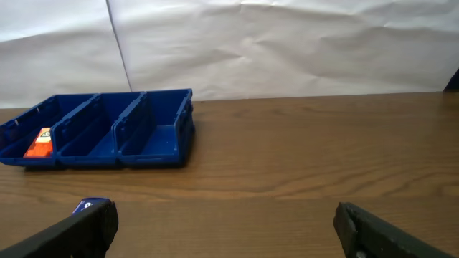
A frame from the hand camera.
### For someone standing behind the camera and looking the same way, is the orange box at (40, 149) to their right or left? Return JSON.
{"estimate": "left"}

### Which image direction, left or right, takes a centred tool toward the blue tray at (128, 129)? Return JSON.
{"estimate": "left"}

